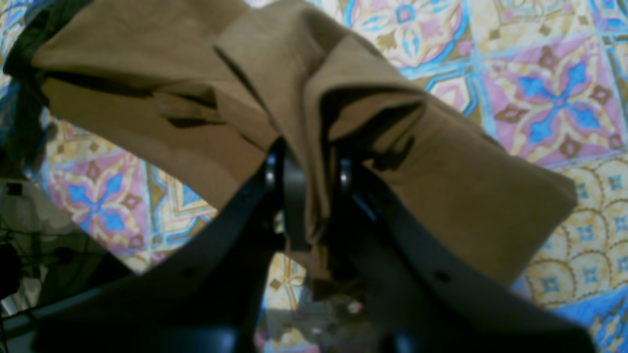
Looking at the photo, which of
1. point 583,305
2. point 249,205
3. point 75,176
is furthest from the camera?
point 75,176

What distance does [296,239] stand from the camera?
100mm

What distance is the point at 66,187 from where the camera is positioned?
0.764ft

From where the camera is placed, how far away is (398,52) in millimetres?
200

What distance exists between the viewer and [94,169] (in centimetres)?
23.2

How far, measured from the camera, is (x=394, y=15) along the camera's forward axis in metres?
0.201

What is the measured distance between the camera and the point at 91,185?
230mm

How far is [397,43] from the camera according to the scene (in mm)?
200

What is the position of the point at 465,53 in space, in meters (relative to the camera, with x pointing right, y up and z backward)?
(0.109, 0.089, -0.193)

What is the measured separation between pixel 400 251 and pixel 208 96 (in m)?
0.162

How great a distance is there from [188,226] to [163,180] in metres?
0.045

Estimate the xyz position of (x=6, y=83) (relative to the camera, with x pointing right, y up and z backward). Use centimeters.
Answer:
(-29.0, 8.8, -24.7)

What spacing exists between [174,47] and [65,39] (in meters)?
0.077

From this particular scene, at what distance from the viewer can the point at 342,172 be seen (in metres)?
0.094

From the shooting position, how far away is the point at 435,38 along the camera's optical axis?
19.6cm

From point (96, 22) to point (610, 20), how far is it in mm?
356

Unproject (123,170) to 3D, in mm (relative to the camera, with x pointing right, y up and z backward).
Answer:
(-162, 5, -228)

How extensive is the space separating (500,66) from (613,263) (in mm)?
151

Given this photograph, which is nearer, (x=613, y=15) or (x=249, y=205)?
(x=249, y=205)

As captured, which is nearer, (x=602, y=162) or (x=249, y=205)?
(x=249, y=205)

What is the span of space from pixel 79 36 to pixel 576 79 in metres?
0.346

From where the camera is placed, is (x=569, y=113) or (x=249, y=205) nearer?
(x=249, y=205)

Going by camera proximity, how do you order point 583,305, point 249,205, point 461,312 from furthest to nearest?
point 583,305 → point 249,205 → point 461,312
